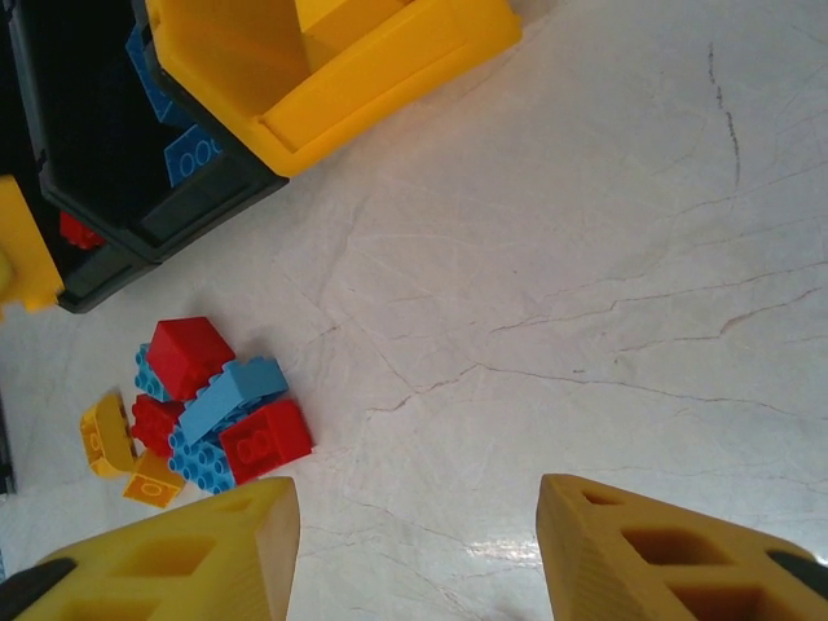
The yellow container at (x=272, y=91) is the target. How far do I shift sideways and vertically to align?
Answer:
63 mm left and 61 mm up
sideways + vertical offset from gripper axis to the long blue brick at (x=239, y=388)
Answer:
89 mm left and 80 mm down
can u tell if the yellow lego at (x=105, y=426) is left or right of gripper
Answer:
left
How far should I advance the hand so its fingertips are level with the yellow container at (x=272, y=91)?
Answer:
178 mm
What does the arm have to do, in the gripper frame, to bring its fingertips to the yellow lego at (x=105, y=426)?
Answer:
234 mm left, 176 mm down and 239 mm forward
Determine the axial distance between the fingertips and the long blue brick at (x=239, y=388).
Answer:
151 mm
